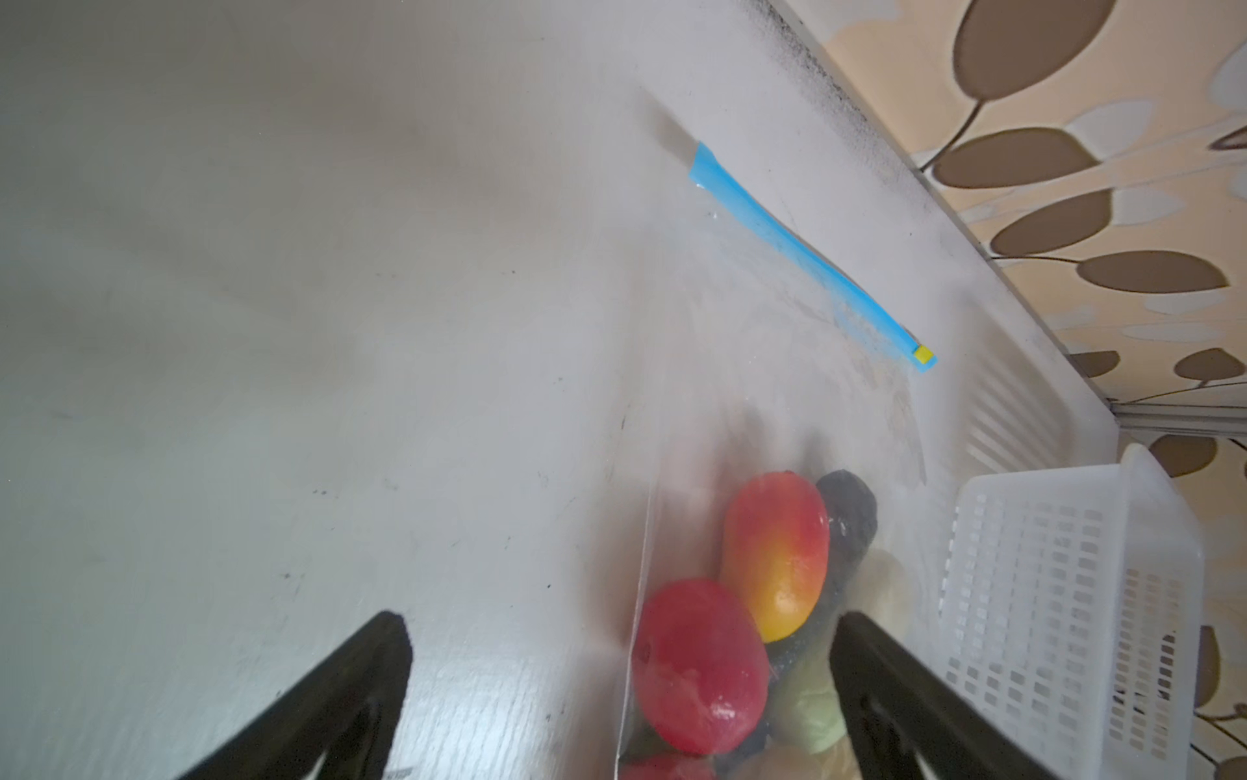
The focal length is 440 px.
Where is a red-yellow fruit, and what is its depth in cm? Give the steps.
Position in the image: (777, 537)
Endpoints: (723, 552), (826, 561)
Span in pixels = √((826 - 723)² + (561 - 552)²) = 103 px
True span ≈ 5.0 cm
Depth = focal length × true span / span in pixels = 440 × 5.0 / 103 = 21.4 cm
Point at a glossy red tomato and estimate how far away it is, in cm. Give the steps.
Position in the image: (699, 654)
Endpoints: (633, 676), (766, 657)
Span in pixels = √((766 - 633)² + (676 - 657)²) = 134 px
True span ≈ 5.7 cm
Depth = focal length × true span / span in pixels = 440 × 5.7 / 134 = 18.7 cm
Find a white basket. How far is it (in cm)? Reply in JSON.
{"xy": [1067, 645], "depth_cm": 27.7}
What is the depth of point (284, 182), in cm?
13.8
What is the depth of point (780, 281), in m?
0.259
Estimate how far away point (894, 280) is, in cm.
32.6
